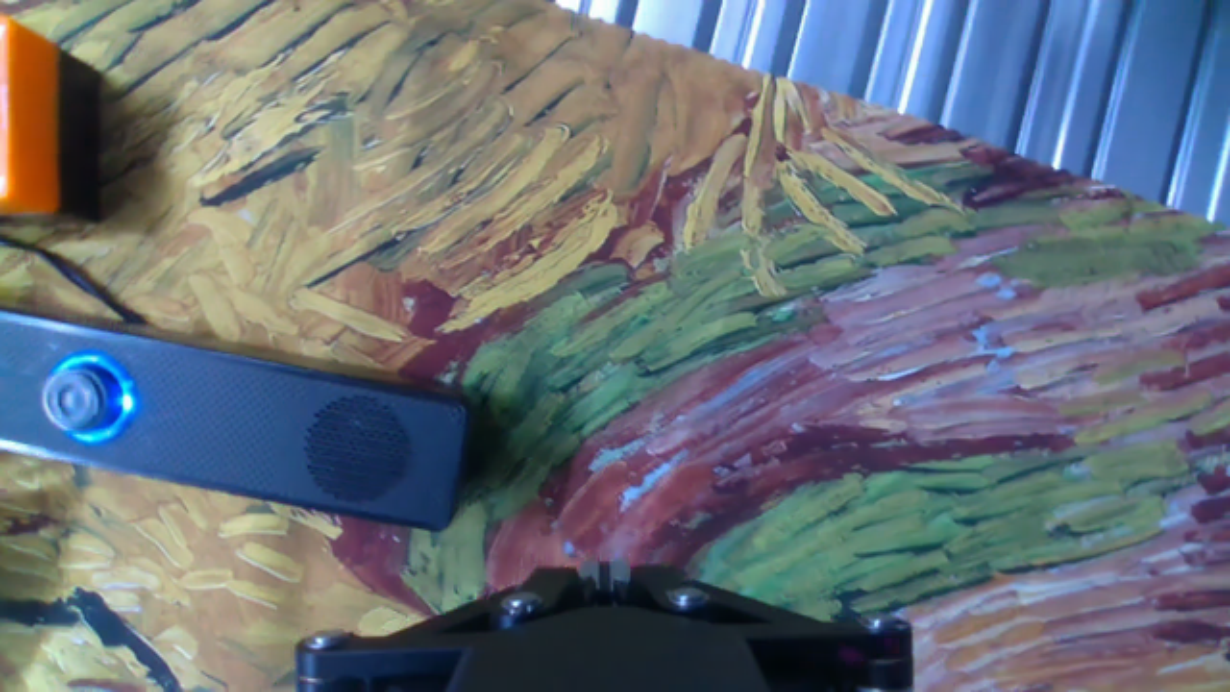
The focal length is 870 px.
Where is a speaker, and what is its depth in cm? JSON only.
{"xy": [129, 402], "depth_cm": 37.1}
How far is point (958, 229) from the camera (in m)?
0.431
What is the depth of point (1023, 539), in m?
0.427
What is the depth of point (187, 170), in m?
0.428
